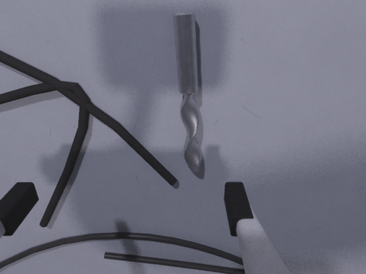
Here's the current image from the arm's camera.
Which horizontal and vertical shift centers the end effector on the drill bit?
[A] 2.8 centimeters left / 3.9 centimeters up
[B] 2.8 centimeters left / 3.9 centimeters down
[C] 2.8 centimeters right / 3.9 centimeters up
[D] 2.8 centimeters right / 3.9 centimeters down
Answer:
C
How much farther forward along the approach axis is the drill bit than the fingertips?
[A] 2.7 centimeters
[B] 4.9 centimeters
[C] 0.8 centimeters
[D] 1.5 centimeters
Answer:
B
